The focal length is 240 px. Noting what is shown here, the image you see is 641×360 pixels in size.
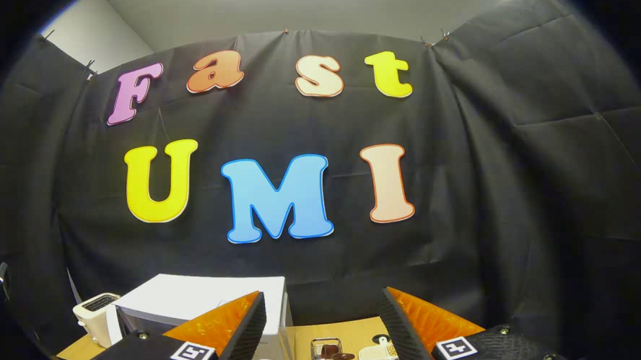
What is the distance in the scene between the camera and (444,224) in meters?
0.742

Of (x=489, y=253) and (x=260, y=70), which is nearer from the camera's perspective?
(x=489, y=253)

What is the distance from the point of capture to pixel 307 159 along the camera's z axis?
0.746 meters

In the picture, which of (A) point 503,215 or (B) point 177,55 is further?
(B) point 177,55

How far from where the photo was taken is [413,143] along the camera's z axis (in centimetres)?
80.6

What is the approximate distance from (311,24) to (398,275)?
129.7 centimetres

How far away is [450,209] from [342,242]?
42.5 centimetres

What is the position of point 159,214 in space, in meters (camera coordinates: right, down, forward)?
(-0.545, 0.122, 0.637)

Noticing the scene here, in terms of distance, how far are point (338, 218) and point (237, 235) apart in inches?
12.86

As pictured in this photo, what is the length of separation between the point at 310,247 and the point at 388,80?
78.7cm

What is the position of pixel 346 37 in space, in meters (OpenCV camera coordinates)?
(0.118, -0.746, 0.873)

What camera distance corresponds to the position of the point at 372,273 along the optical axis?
0.705 metres

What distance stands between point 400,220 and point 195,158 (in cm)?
73.6

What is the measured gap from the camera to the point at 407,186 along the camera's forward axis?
0.775 meters

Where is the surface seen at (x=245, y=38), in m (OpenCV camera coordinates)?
(-0.326, -0.718, 0.803)

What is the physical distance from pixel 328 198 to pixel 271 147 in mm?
263

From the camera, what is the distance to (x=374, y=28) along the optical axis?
0.926m

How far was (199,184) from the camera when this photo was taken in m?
0.683

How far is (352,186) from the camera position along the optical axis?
751mm

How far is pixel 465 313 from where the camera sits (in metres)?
0.610

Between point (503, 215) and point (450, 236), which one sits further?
point (450, 236)
